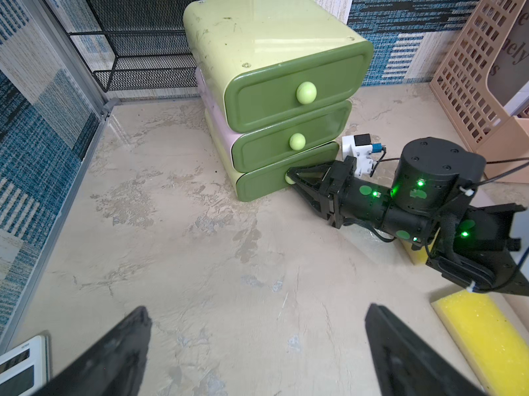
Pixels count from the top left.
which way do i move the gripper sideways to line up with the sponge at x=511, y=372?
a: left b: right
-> b: right
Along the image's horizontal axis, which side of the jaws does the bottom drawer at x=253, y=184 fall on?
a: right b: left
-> b: left
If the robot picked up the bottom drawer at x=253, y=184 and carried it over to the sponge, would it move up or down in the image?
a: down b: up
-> a: down
